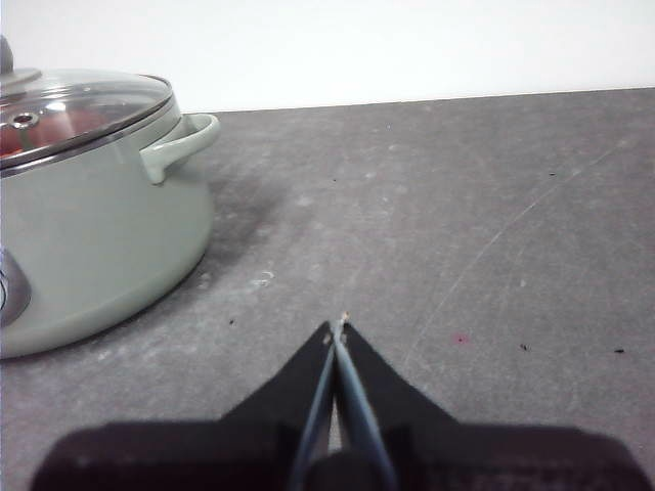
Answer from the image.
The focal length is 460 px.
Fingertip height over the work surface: 12.2 cm
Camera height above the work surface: 21.4 cm
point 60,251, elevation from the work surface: 8.3 cm
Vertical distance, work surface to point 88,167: 12.3 cm
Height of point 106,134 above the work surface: 13.7 cm
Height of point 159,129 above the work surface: 12.5 cm
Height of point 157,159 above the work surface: 11.3 cm
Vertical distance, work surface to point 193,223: 5.2 cm
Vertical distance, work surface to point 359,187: 0.0 cm
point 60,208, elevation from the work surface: 10.7 cm
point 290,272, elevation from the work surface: 0.0 cm
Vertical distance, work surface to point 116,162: 12.0 cm
